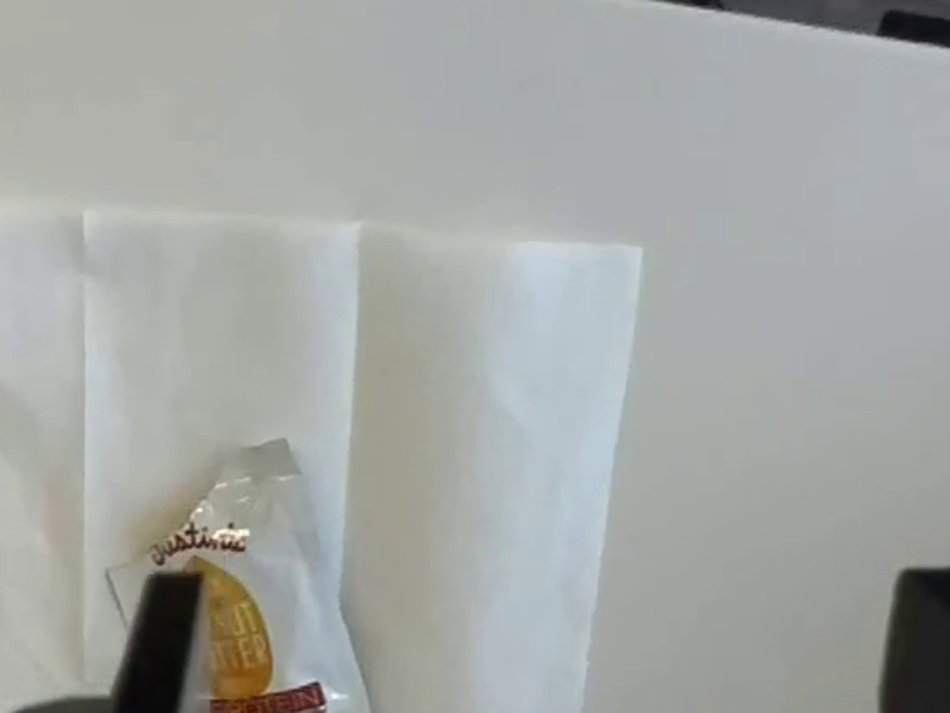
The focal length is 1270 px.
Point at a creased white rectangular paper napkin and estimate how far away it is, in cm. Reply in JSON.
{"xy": [494, 321], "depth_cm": 36.2}
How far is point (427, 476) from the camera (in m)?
0.379
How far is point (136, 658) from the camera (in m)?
0.134
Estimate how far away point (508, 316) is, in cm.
36.2
